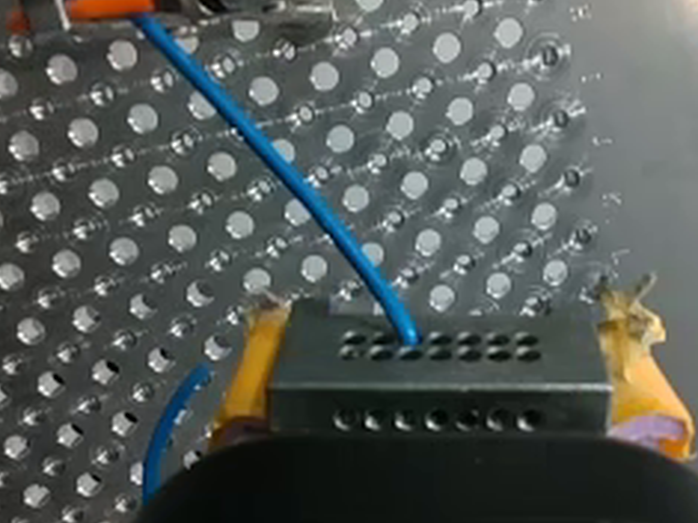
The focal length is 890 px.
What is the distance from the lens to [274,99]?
29.3 centimetres

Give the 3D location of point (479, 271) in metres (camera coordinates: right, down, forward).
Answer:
(0.045, 0.004, 0.303)

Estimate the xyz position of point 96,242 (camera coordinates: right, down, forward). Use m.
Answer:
(-0.085, -0.006, 0.311)

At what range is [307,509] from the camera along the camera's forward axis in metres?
0.080

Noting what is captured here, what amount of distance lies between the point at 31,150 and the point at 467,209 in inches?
5.69

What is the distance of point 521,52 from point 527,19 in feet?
0.033

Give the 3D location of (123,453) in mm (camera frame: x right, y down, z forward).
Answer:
(-81, 70, 331)

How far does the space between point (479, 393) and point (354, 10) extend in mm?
203

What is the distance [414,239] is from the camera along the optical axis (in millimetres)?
302

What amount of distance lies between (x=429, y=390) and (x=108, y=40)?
0.223 meters

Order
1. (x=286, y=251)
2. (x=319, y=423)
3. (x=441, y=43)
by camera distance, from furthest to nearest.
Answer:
(x=286, y=251)
(x=441, y=43)
(x=319, y=423)

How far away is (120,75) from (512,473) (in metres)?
0.245

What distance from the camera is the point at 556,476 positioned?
0.081m

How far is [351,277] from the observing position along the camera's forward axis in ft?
1.008

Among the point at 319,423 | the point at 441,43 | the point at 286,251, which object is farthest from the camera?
the point at 286,251

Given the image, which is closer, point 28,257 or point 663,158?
point 663,158

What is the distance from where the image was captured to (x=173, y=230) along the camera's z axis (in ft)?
1.010

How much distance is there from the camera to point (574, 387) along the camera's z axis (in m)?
0.105

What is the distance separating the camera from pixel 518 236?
0.299m

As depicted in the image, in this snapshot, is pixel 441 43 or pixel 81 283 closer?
pixel 441 43

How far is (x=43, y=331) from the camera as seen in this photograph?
32.2cm

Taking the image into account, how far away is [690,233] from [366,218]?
0.110 meters
